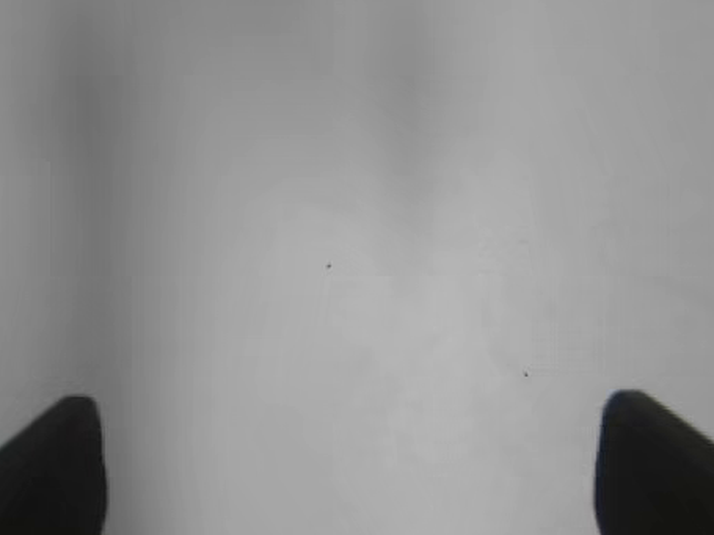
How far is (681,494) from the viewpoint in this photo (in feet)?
0.32

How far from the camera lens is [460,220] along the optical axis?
29.8 cm

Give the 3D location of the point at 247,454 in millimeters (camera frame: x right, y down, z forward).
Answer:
(-45, 76, 320)

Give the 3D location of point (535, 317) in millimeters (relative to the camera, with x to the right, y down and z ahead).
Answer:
(70, 19, 307)

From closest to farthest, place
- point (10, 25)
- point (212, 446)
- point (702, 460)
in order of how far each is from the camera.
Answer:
point (702, 460) → point (10, 25) → point (212, 446)

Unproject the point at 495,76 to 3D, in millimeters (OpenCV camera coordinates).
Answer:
(51, -71, 285)

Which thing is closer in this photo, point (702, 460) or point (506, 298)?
point (702, 460)

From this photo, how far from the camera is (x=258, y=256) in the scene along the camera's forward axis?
0.987ft

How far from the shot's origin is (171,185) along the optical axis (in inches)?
11.59

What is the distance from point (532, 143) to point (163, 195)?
0.14m

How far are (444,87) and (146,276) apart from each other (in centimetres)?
13.7

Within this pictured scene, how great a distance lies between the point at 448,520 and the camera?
0.33 m

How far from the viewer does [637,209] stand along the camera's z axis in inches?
11.71

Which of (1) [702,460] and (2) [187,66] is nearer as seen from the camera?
(1) [702,460]

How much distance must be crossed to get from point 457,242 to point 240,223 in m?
0.08

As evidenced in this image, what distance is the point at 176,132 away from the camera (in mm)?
290

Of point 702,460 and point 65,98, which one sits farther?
point 65,98

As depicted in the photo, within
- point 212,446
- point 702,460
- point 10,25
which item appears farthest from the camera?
point 212,446

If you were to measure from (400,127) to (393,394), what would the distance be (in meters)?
0.11

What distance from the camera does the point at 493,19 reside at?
28.1 centimetres

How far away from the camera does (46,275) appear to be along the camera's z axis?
0.30 m

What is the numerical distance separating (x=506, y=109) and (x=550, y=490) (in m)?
0.15

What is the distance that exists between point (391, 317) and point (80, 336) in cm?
12.4
